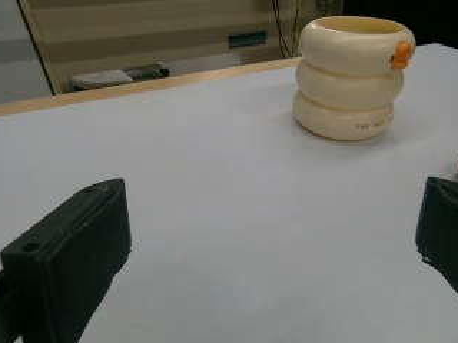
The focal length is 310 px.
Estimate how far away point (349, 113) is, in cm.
28.8
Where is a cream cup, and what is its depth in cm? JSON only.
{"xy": [351, 46], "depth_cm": 25.4}
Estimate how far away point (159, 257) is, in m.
0.195
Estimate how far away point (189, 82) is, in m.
0.481
